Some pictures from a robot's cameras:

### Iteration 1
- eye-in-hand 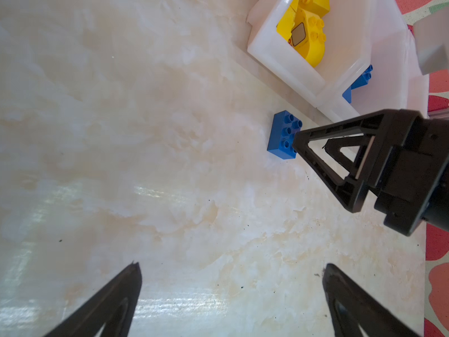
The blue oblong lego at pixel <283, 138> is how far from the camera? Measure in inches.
8.8

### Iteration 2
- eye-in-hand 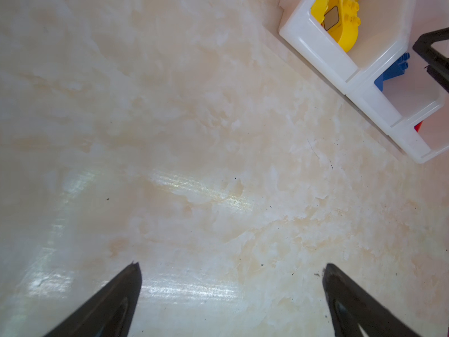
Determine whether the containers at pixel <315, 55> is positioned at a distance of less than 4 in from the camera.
Nope.
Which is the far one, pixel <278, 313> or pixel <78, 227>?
pixel <278, 313>
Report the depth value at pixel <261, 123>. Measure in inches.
8.4
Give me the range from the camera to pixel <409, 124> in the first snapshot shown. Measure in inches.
4.3
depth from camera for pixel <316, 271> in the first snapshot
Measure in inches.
10.9
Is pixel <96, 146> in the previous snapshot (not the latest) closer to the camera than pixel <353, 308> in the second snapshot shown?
Nope.
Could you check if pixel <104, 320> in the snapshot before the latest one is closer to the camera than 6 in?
Yep.
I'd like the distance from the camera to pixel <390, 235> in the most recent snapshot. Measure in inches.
13.5
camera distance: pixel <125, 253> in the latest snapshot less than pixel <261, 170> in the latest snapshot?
Yep.
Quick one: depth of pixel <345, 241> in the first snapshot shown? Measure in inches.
12.6
